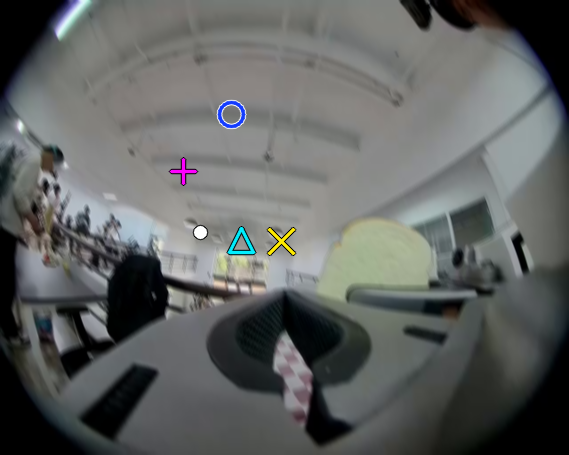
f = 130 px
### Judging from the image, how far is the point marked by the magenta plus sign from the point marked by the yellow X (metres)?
4.53 m

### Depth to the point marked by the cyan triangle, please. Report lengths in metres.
5.86 m

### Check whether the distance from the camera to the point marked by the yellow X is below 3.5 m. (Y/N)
N

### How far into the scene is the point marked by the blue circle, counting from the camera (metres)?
1.66 m

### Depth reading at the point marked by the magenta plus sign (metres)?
2.96 m

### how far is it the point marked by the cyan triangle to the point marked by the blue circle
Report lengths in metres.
4.95 m

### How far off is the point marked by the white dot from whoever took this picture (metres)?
5.63 m

